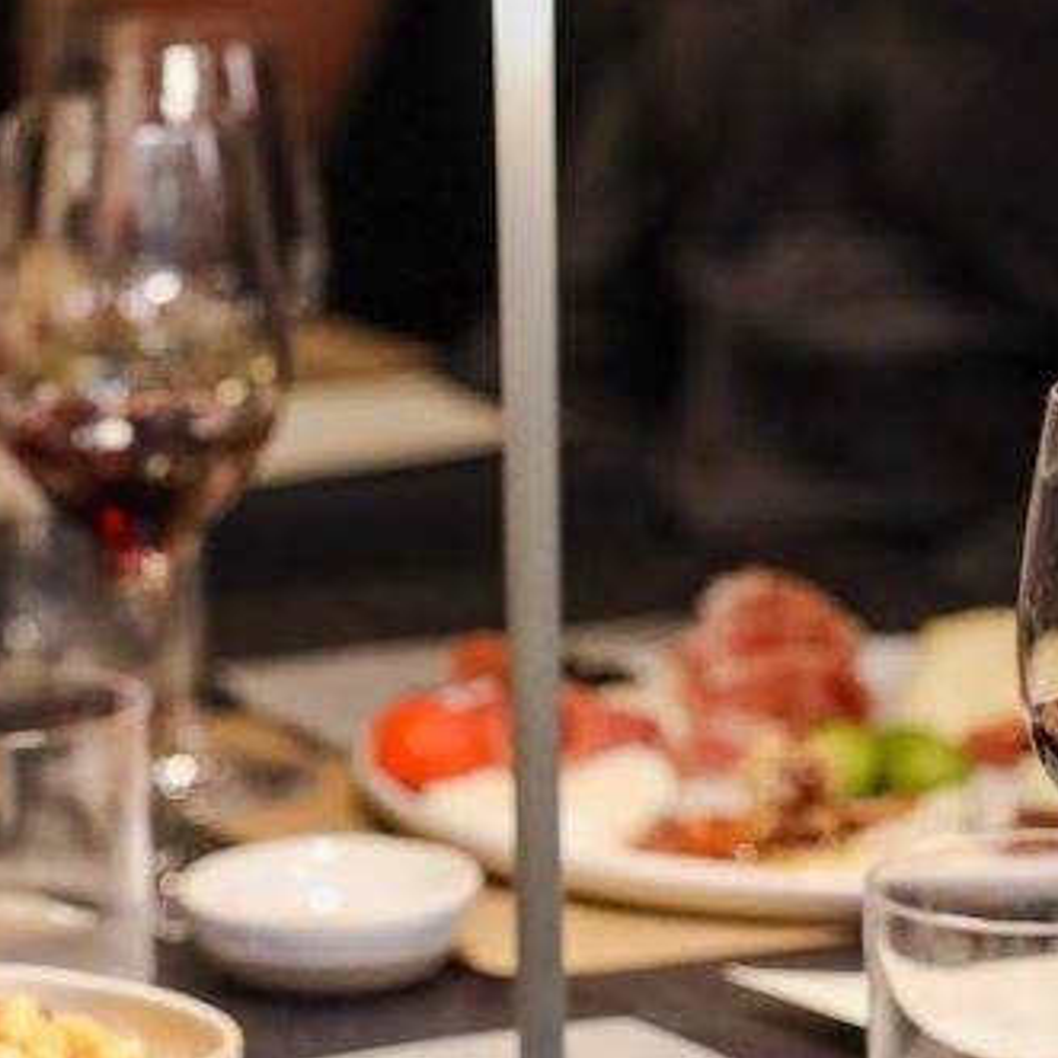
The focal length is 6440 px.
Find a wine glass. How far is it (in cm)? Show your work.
Position in the image: (135, 353)
Opposite edges: (103, 103), (167, 845)
Size in pixels = sqrt((167 - 103)^2 + (845 - 103)^2) = 745 px
True size: about 21.7 cm
Depth = focal length * true size / size in pixels = 6440 * 21.7 / 745 = 187.6 cm
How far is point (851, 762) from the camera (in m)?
1.92
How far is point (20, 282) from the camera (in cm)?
187.5
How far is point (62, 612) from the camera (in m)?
2.05
